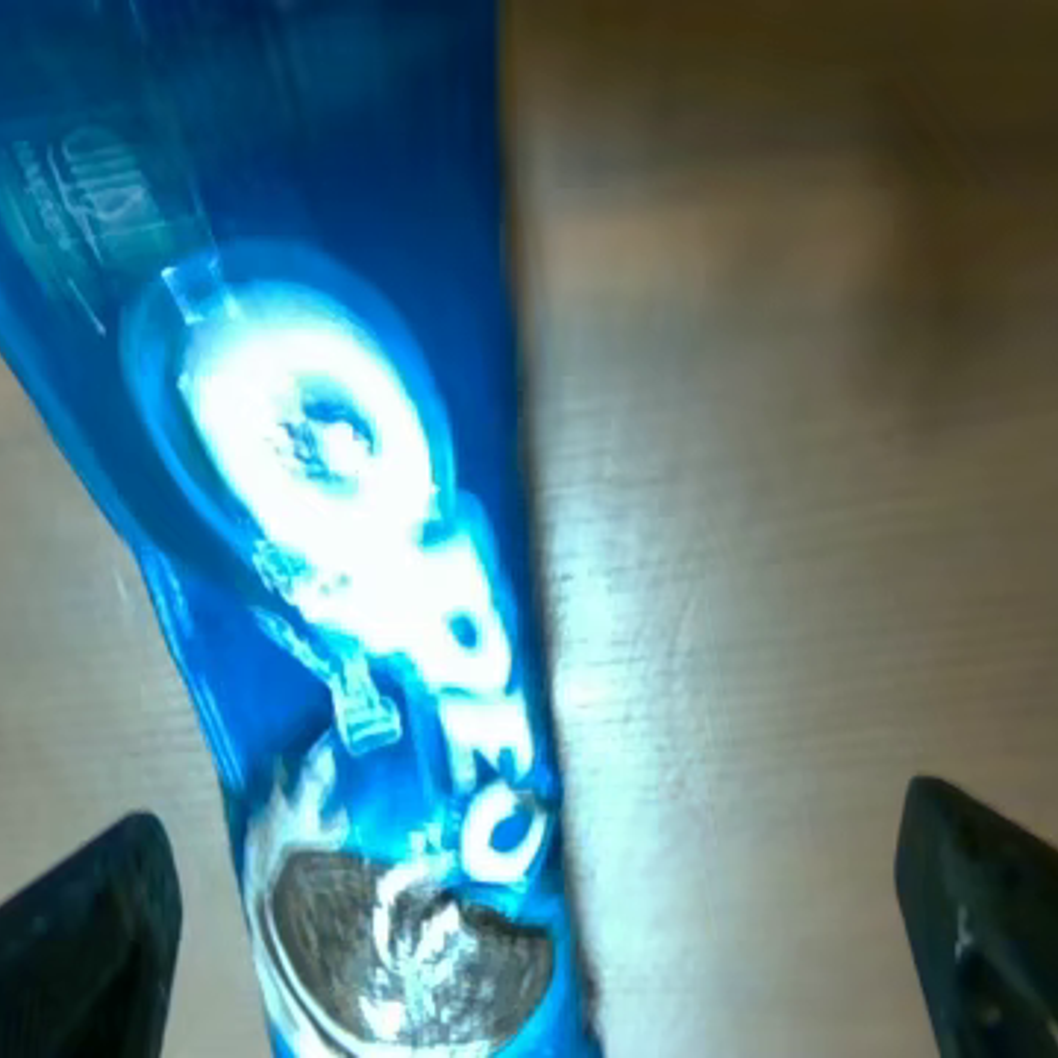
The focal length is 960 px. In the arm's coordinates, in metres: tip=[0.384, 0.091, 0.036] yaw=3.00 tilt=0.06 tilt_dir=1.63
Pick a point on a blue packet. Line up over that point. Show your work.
Blue packet: at (195, 171)
Spot straight below the gripper: (506, 672)
Offset right in the image ≈ -0.032 m
Offset up in the image ≈ 0.062 m
Image right, in the arm's axes = (cos(yaw), sin(yaw)) = (cos(3.00), sin(3.00)) = (-0.990, 0.141)
Image up, in the arm's axes = (-sin(yaw), cos(yaw)) = (-0.141, -0.990)
Move = offset right × image right + offset up × image up = -0.032 × (-0.990, 0.141) + 0.062 × (-0.141, -0.990) = (0.023, -0.066) m
Target = tip + move = (0.384, 0.091) + (0.023, -0.066) = (0.407, 0.025) m
Length of the move = √(0.023² + (-0.066)²) = 0.070 m
Lined up already (within 0.02 m)? 0.070 ≥ 0.02, so no
